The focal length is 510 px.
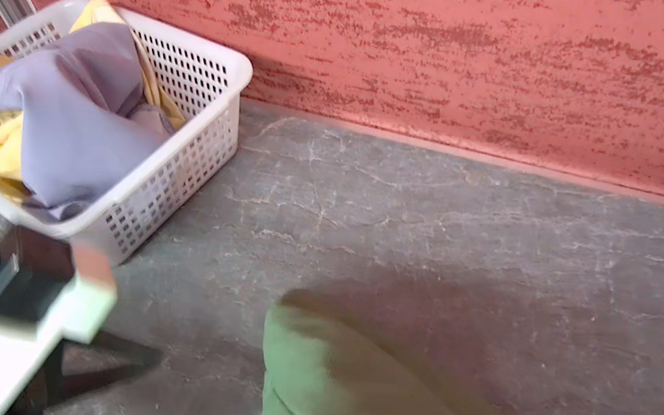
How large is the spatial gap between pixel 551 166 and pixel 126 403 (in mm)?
470

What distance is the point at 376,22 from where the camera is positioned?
1.733 ft

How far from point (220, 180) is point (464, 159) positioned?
0.914ft

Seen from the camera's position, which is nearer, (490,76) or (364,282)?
(364,282)

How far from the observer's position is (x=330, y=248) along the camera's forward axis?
0.510m

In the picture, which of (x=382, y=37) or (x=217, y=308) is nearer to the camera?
(x=217, y=308)

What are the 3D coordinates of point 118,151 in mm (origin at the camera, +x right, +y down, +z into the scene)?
(-195, -47, 466)

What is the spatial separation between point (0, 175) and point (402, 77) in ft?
1.366

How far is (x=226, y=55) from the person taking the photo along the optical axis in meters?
0.553

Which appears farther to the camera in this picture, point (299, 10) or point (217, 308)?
point (299, 10)

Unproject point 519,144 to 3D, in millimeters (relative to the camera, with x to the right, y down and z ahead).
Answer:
(207, -64, 559)

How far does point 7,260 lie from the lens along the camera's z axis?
0.211 meters

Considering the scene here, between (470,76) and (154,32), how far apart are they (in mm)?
373

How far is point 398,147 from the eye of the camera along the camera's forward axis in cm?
58.7

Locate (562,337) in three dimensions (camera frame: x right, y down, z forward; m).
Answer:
(0.194, 0.102, 0.422)

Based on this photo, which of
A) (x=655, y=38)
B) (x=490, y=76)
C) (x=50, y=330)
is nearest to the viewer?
(x=50, y=330)

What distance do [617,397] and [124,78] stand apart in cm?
55.6

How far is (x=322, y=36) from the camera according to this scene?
57.4cm

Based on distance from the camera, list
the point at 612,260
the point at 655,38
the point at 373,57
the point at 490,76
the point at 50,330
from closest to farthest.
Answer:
the point at 50,330 → the point at 655,38 → the point at 612,260 → the point at 490,76 → the point at 373,57

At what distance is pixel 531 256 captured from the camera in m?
0.474

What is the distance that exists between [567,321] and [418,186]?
0.195 meters

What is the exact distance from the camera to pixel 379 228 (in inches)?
20.34

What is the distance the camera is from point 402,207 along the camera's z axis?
0.530 meters
